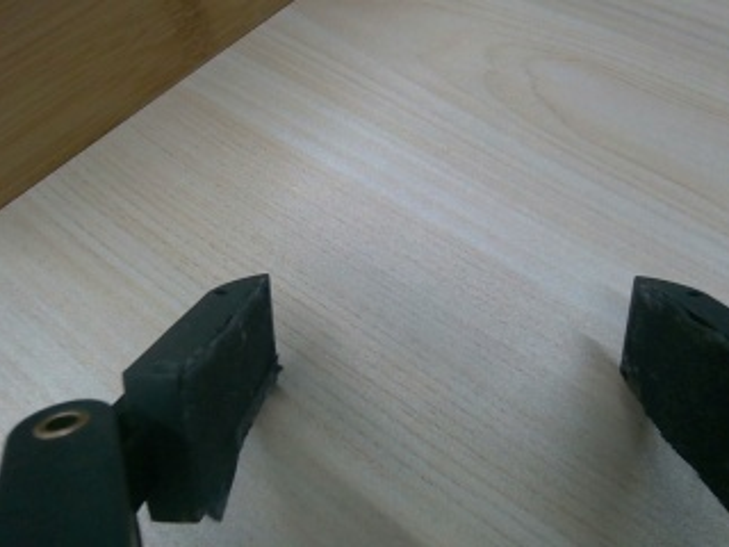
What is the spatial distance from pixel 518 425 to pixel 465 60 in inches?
4.41

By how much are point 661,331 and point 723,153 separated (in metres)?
0.08

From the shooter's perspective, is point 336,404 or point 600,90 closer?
point 336,404

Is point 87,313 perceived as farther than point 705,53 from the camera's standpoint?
No

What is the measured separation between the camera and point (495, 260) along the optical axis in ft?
0.38

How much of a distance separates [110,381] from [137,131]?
74mm

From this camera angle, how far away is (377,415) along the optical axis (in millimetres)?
100

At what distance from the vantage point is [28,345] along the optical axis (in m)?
0.11

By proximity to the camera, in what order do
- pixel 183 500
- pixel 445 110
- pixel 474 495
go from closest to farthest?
pixel 183 500 < pixel 474 495 < pixel 445 110

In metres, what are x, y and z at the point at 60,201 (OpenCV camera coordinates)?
(-0.078, -0.019, 0.134)

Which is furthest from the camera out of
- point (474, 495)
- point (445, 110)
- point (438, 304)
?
point (445, 110)

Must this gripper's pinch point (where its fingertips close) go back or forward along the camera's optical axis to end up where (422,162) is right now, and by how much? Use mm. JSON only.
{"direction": "forward", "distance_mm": 21}

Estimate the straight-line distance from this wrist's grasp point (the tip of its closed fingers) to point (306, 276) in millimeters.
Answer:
33

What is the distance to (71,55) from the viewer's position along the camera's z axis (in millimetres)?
127

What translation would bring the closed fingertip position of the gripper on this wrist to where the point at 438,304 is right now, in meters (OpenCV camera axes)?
(-0.002, 0.001, 0.000)

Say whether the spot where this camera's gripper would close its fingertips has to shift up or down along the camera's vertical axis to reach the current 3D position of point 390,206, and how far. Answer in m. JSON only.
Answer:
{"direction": "up", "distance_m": 0.024}

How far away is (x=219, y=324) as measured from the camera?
2.88 inches

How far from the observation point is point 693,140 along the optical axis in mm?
130

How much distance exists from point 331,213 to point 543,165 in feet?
0.19

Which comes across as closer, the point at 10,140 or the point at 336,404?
the point at 336,404

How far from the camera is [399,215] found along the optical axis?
0.12 metres

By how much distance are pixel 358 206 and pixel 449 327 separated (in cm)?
4.0

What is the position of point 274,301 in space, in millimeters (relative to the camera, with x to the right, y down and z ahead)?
(-20, 6, 115)

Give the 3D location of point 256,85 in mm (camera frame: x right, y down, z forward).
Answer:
(-32, -57, 152)

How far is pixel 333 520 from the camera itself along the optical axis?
0.300 ft

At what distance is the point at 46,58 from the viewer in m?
0.12

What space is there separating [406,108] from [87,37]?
82 millimetres
